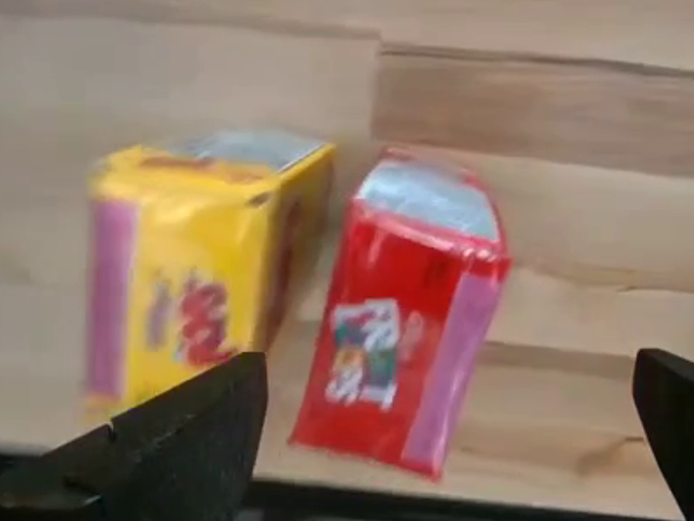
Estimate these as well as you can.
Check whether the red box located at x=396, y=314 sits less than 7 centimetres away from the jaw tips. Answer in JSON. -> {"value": true}
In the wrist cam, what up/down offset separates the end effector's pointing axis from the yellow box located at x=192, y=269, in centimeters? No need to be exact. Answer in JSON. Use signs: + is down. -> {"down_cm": -1}
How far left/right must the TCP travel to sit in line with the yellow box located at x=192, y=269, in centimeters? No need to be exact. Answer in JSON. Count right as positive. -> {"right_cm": -6}
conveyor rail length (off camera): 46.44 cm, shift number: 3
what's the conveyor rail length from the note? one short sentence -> The conveyor rail is 46.44 cm long.
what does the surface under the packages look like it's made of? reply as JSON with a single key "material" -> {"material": "wood"}
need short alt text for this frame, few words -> Yellow and red packages side by side
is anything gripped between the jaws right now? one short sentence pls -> No, nothing is gripped between the jaws.
